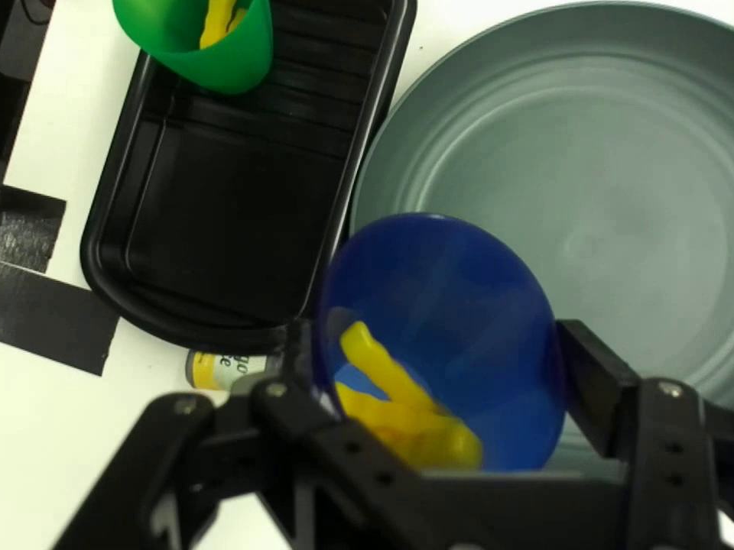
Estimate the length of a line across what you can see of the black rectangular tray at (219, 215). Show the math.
Actual span ≈ 14.5 cm
Opposite edges: (120, 115), (351, 189)
Span in pixels = √((351 − 120)² + (189 − 115)²) = 243 px
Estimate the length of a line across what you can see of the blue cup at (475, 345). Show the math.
Actual span ≈ 7.3 cm
Opposite edges: (327, 277), (564, 386)
Span in pixels = √((564 − 327)² + (386 − 277)²) = 261 px
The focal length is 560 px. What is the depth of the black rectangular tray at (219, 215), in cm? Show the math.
Depth = focal length × actual span / span in pixels = 560 × 14.5 / 243 = 33.4 cm
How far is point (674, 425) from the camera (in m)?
0.10
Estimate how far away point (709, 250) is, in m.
0.30
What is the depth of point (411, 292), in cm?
18.6
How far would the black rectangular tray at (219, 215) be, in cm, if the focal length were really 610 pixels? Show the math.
Depth = focal length × actual span / span in pixels = 610 × 14.5 / 243 = 36.4 cm
